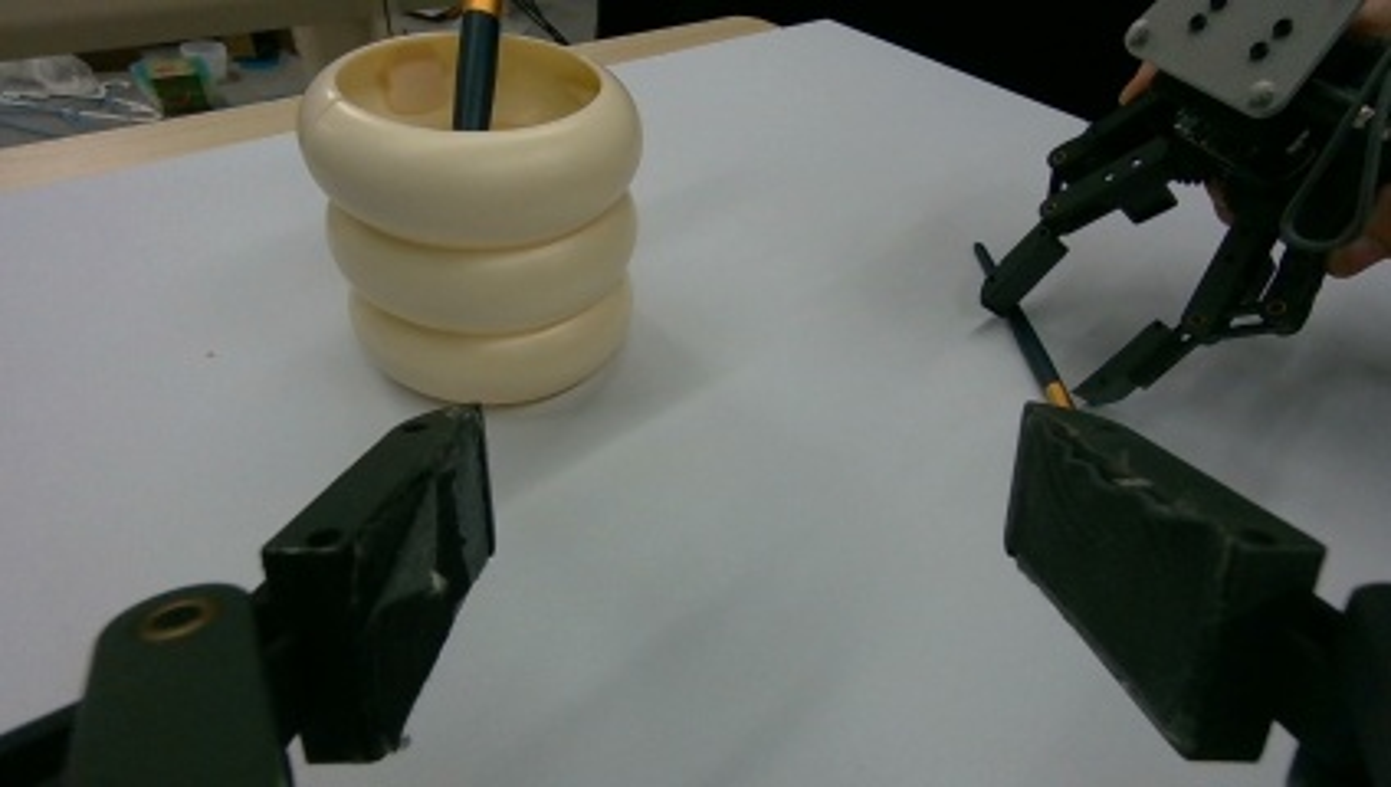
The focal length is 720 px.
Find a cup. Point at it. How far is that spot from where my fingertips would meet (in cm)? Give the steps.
Where the fingertips would meet: at (756, 441), depth ≈ 11.4 cm
Cup: at (480, 221), depth ≈ 19.7 cm
Ahead = object depth - fingertip depth = 19.7 - 11.4 = 8.3 cm
Right of the fingertips ≈ -6.9 cm
Down from the fingertips ≈ -5.5 cm
Total distance = sqrt(ahead^2 + right^2 + down^2) = sqrt(8.3^2 + (-6.9)^2 + (-5.5)^2) = 12.1 cm
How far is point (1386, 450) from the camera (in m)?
0.289
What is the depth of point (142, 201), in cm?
32.5
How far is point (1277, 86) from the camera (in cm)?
21.1
